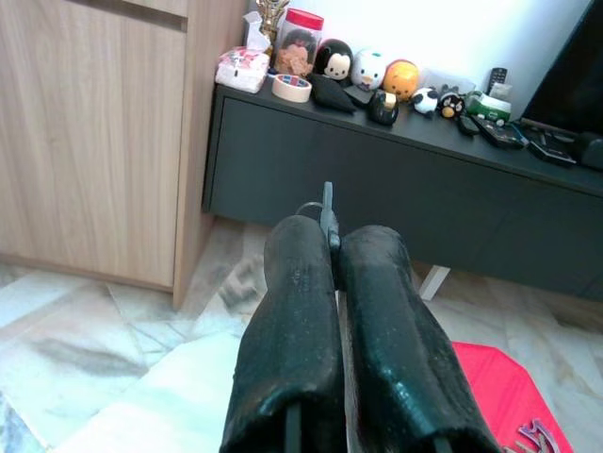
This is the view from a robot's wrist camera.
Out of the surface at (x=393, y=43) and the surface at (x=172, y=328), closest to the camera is the surface at (x=172, y=328).
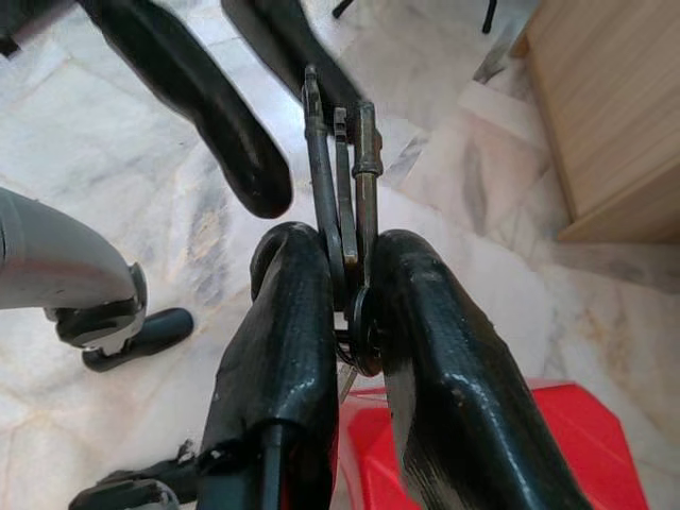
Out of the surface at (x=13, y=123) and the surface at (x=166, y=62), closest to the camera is the surface at (x=166, y=62).
